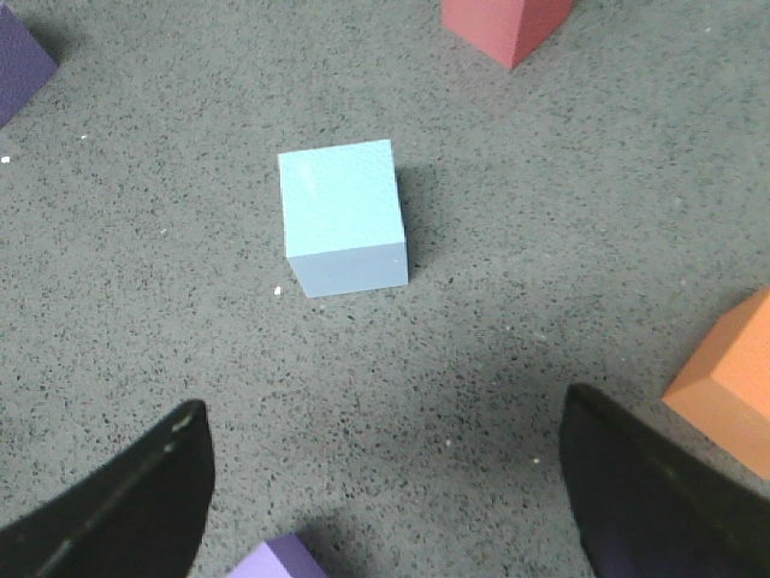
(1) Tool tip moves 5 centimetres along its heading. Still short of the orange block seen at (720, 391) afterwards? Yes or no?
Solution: Yes
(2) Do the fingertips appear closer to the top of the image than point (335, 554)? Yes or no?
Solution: Yes
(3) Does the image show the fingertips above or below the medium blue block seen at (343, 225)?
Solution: Below
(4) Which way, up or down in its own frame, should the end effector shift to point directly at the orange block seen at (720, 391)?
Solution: Down
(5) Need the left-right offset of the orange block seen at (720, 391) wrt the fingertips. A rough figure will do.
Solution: 14 centimetres right
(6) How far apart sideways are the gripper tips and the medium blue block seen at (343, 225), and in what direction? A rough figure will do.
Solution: 2 centimetres left
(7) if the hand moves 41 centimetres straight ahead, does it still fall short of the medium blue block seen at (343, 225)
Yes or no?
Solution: No
